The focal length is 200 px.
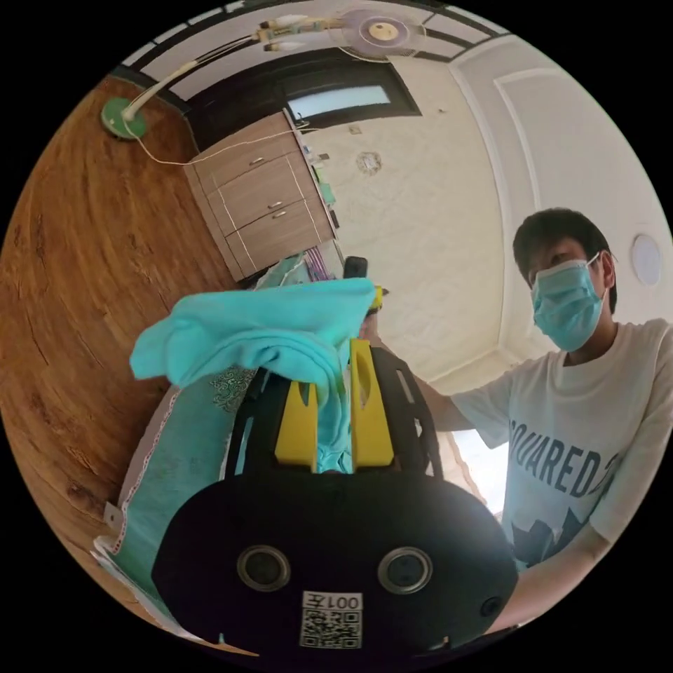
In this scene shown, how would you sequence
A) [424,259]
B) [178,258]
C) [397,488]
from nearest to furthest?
[397,488], [178,258], [424,259]

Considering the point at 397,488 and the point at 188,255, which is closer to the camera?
the point at 397,488

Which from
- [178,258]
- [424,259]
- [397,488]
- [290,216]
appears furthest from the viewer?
[424,259]

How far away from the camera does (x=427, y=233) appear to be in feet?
5.450

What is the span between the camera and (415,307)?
2058 mm

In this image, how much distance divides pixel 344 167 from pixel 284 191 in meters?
0.651

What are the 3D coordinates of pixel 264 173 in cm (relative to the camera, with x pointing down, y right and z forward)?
(-117.5, -52.7, 100.7)

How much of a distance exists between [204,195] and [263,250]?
670 mm

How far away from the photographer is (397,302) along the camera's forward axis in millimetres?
2012

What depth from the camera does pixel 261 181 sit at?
40.76 inches

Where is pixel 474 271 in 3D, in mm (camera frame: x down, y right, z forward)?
(-836, 1560, 1907)

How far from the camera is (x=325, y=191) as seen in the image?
4.435 feet

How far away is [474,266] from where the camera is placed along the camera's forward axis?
6.157ft

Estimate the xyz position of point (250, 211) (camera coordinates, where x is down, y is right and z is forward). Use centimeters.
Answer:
(-94.7, -64.8, 114.8)

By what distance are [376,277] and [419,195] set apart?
93.2 centimetres

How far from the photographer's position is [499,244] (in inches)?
68.45

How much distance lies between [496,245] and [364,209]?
167.2cm

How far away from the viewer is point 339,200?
1465mm

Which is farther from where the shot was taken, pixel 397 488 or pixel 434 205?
pixel 434 205

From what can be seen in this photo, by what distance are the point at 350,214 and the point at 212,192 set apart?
116.1cm

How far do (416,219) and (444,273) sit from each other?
2.142 feet

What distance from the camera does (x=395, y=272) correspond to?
1844 millimetres

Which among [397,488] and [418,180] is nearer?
[397,488]
